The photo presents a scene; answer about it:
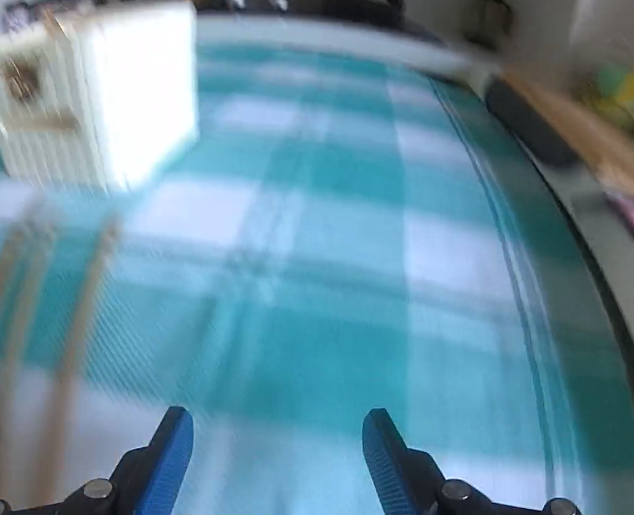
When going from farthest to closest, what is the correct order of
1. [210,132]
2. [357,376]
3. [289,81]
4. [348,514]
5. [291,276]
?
[289,81] > [210,132] > [291,276] > [357,376] > [348,514]

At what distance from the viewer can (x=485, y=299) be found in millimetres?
221

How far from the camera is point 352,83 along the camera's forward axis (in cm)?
49.4

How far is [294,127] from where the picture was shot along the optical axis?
0.355m

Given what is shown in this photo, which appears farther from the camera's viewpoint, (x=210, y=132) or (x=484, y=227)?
(x=210, y=132)

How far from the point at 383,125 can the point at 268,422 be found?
33.8 cm

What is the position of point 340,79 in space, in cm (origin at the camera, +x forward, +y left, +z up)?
(50.2, -3.9, 25.4)

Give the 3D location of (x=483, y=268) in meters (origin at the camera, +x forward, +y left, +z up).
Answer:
(0.242, -0.113, -0.004)

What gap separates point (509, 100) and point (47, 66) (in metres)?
0.503

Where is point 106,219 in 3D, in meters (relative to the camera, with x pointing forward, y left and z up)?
(0.228, 0.139, 0.029)

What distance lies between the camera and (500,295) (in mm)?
226

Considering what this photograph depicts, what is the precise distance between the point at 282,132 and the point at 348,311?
0.211 meters

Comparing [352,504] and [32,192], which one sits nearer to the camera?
[352,504]

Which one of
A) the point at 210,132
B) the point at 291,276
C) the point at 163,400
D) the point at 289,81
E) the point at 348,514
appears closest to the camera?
the point at 348,514

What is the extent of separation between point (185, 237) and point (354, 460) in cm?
15.9

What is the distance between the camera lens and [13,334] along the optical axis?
0.153 metres

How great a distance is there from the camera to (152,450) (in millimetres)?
80

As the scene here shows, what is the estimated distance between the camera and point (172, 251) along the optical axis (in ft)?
0.704

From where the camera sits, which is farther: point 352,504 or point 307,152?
point 307,152

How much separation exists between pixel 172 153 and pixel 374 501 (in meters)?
0.282

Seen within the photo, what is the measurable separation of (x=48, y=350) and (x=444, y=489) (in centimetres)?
18.3

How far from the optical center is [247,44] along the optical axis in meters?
0.599

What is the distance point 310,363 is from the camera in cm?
17.2
